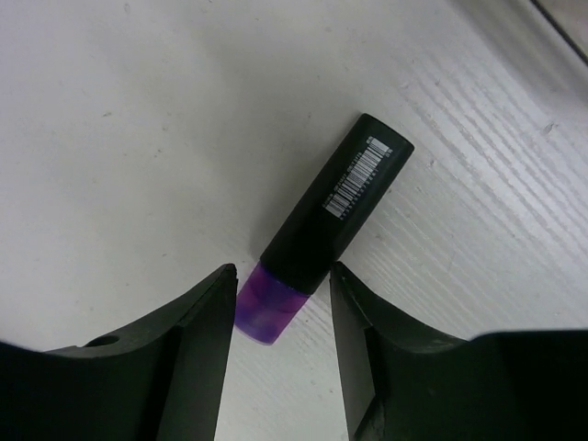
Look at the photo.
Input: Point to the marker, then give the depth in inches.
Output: (324, 230), 5.5 in
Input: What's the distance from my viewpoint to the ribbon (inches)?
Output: Not in view.
